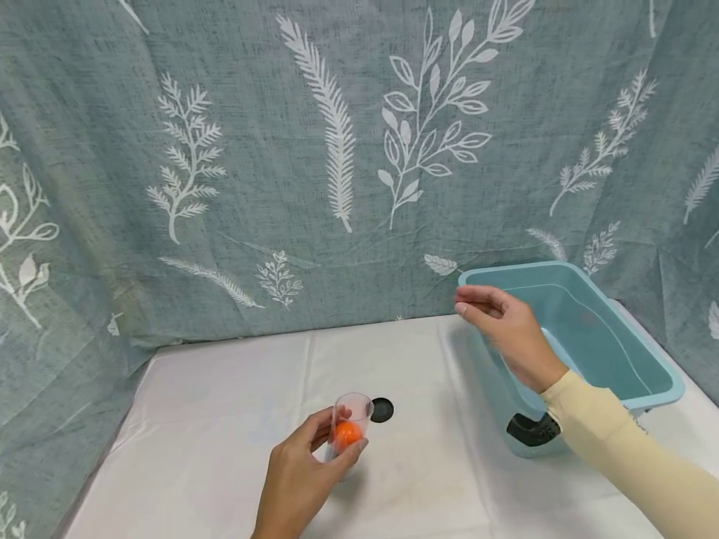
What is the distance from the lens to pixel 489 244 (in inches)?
26.52

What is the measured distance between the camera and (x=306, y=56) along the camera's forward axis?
45.9 cm

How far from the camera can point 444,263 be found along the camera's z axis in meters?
0.700

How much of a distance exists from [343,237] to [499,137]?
11.89 inches

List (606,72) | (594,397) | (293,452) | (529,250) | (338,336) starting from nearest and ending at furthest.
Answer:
(594,397) < (293,452) < (606,72) < (529,250) < (338,336)

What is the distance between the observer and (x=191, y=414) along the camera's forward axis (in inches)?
26.21

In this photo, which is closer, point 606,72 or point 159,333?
point 606,72

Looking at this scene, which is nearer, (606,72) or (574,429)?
(574,429)

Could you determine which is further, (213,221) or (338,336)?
(338,336)

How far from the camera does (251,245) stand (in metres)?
0.636

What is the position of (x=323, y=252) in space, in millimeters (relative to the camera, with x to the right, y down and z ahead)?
(-59, -32, 648)

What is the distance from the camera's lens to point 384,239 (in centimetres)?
64.2

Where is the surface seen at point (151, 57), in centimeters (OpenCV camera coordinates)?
(-23.6, -27.3, 47.2)

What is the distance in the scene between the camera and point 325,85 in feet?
1.578

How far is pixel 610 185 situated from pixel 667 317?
12.22 inches

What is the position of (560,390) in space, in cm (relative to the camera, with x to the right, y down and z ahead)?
(20.6, 13.9, 35.5)

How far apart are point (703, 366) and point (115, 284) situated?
3.325 feet

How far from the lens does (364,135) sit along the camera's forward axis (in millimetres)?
521

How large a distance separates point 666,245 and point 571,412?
520 millimetres

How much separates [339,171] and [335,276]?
0.720ft

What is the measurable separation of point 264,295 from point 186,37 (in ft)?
1.404

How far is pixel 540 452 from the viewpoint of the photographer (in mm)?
518

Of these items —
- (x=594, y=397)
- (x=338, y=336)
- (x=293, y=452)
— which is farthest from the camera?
(x=338, y=336)
